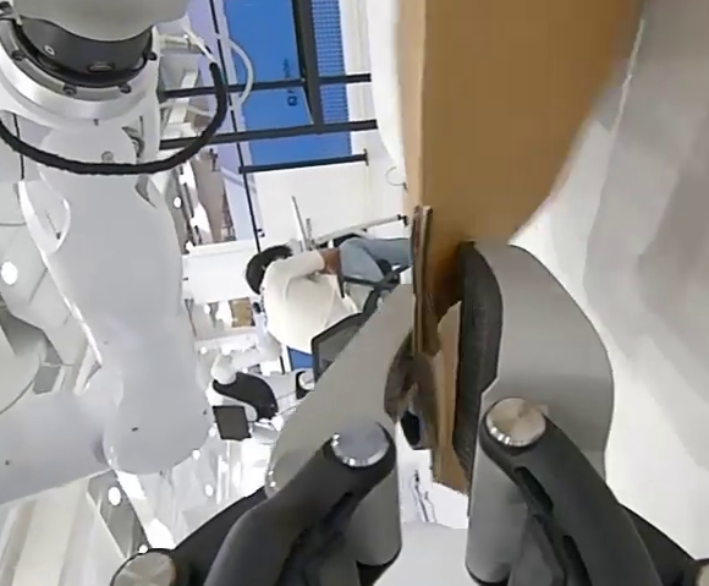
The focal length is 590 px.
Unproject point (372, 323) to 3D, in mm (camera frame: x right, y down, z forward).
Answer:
(2, 7, 118)

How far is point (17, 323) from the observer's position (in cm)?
522.4

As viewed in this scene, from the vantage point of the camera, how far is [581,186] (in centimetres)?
19.1

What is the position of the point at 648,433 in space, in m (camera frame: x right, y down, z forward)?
(0.088, 0.045, 0.169)

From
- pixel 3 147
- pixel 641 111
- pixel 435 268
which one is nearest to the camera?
pixel 435 268

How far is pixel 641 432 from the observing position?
0.17 m

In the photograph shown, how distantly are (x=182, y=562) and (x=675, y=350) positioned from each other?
0.423ft

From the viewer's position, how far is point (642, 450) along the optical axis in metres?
0.17

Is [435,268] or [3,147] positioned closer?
[435,268]

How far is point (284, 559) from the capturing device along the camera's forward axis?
0.07 m

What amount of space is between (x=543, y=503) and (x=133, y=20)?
10.60 inches

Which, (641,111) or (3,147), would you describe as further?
(3,147)

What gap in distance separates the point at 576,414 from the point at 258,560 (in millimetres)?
51

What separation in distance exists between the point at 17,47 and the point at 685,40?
0.952 feet

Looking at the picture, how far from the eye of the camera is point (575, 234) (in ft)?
0.66

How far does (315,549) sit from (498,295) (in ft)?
0.17

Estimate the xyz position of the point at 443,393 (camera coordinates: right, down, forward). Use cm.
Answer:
(1.7, 2.2, 12.1)

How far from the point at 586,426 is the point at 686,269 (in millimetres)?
72

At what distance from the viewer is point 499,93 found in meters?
0.12

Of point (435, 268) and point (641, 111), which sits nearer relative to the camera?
point (435, 268)

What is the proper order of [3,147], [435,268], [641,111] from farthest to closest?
[3,147]
[641,111]
[435,268]

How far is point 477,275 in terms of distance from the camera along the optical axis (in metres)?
0.11

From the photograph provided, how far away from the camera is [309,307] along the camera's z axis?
227.2 cm
